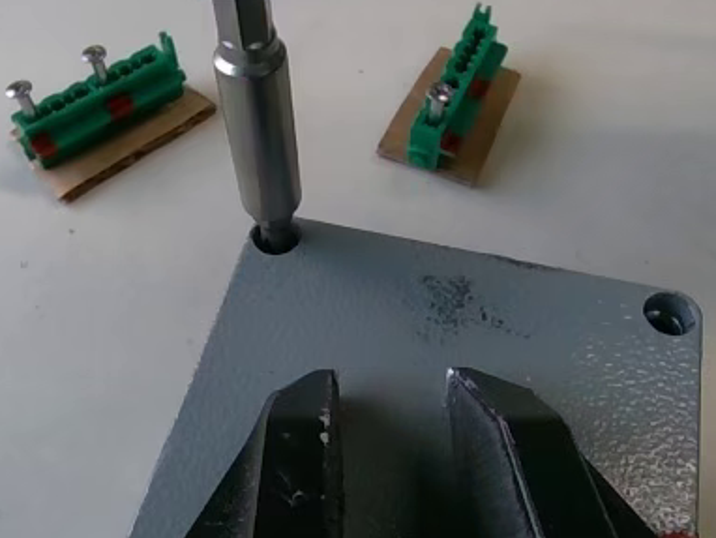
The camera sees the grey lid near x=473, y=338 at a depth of 11 centimetres.
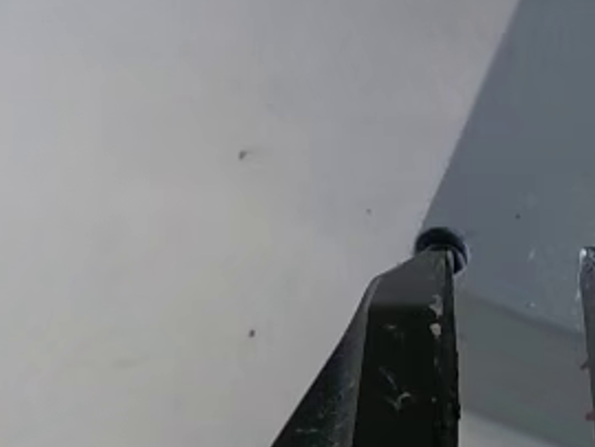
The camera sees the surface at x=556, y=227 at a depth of 12 centimetres.
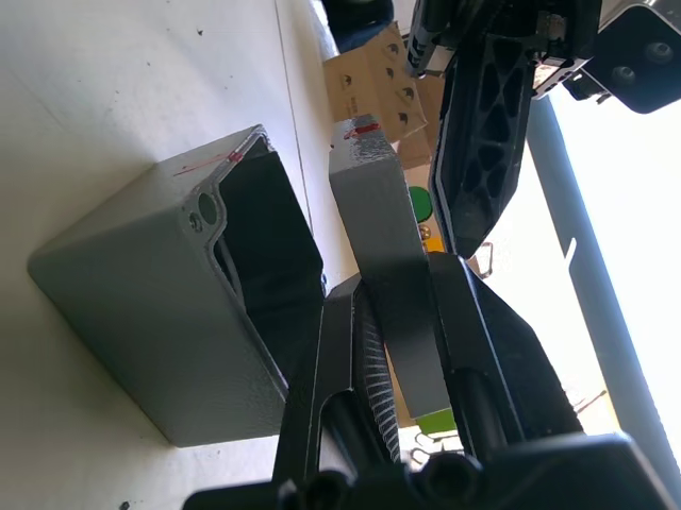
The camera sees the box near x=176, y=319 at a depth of 10 centimetres.
